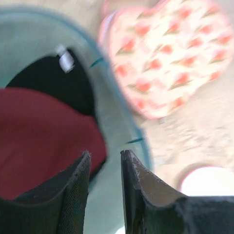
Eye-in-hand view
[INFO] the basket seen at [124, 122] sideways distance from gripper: right: 1.3cm
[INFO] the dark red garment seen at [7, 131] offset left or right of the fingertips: left: 7.9cm
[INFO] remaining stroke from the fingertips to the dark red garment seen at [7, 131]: 2.1cm
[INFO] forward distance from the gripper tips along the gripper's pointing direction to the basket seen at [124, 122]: 7.4cm
